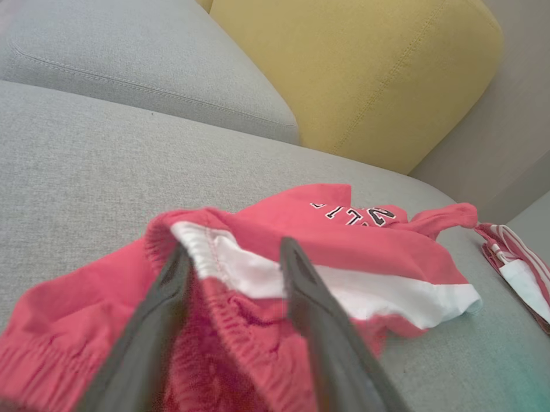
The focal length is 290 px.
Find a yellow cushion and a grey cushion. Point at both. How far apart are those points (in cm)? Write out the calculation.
Yellow cushion: at (379, 66), depth ≈ 51.9 cm
Grey cushion: at (140, 53), depth ≈ 46.2 cm
Gap in the image plane ≈ 42.3 cm
Depth gap = 51.9 - 46.2 = 5.7 cm
Total distance = √(gap in the image plane² + depth gap²) = √(42.3² + 5.7²) = 42.7 cm
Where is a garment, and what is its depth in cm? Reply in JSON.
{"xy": [86, 300], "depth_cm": 11.0}
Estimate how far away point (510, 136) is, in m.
0.57
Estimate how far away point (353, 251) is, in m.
0.16
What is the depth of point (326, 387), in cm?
6.2
